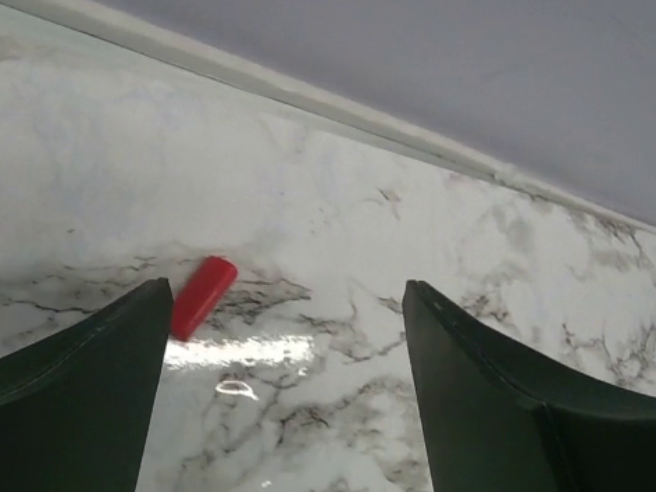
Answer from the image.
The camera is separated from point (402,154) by 27 cm.
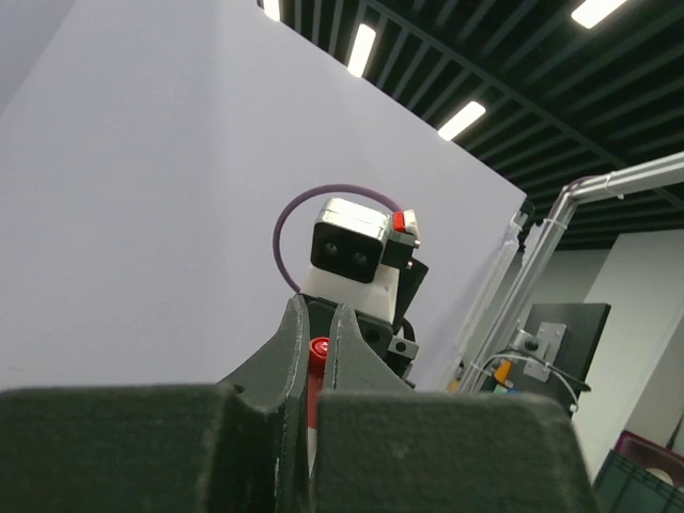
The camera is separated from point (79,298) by 80 cm.
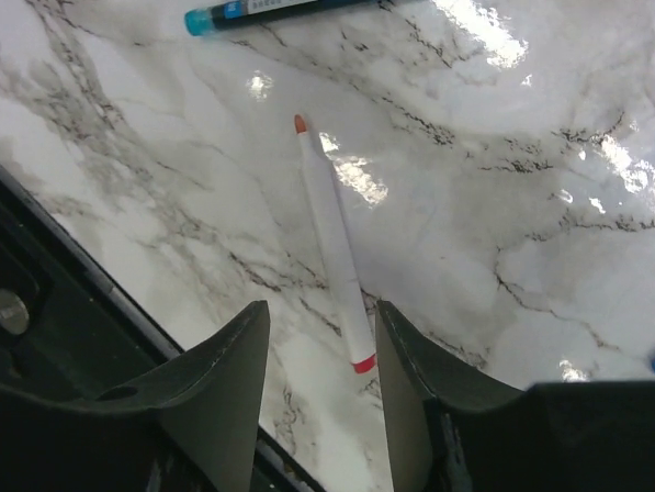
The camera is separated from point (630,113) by 14 cm.
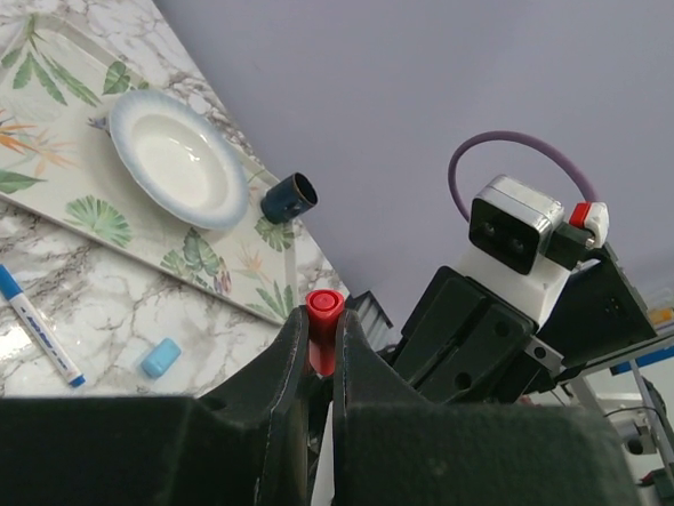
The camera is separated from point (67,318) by 42 cm.
